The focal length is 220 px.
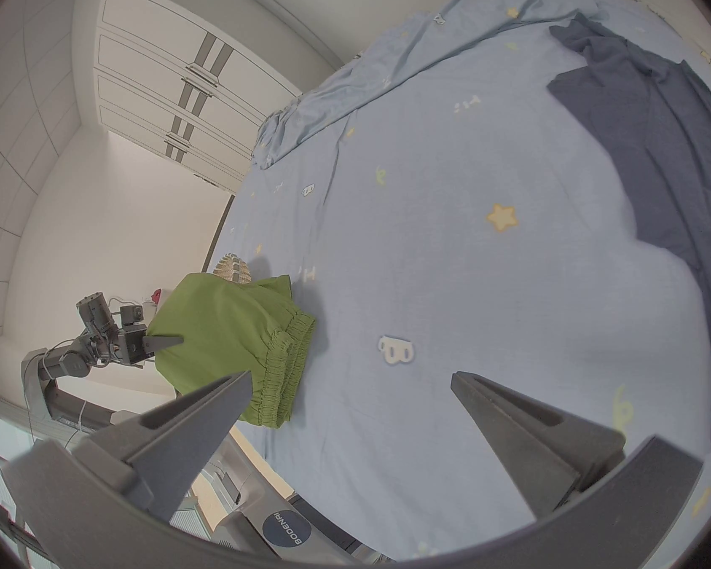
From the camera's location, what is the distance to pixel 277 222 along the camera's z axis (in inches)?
23.02

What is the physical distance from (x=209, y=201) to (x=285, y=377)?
3603mm

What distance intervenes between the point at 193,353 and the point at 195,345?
0.012 m

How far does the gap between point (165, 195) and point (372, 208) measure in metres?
3.550

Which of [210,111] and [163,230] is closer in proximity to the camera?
[210,111]

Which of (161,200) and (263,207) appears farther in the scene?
(161,200)

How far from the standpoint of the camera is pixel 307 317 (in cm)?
34.4

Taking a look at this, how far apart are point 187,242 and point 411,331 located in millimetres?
3558

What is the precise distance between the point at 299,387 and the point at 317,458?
115 millimetres

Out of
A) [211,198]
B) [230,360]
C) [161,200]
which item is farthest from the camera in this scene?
[211,198]

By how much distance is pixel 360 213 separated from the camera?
1.199 feet

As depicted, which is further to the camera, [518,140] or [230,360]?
[230,360]

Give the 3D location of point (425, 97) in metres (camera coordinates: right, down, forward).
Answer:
(0.149, -0.384, 0.348)

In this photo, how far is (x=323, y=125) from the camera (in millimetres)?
606

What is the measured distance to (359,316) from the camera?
305 millimetres

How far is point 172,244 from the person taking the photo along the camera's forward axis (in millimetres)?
2493

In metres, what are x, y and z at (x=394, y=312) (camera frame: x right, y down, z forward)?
(0.049, 0.035, 0.272)

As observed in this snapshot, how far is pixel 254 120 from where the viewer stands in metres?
1.150

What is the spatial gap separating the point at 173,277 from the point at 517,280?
363.9 cm

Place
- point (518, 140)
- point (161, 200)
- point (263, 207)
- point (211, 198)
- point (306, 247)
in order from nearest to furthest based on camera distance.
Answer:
point (518, 140) < point (306, 247) < point (263, 207) < point (161, 200) < point (211, 198)

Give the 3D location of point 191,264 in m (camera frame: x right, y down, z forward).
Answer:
(-2.439, -0.262, 2.736)

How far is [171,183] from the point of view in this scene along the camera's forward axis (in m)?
2.350

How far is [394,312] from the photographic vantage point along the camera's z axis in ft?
0.890
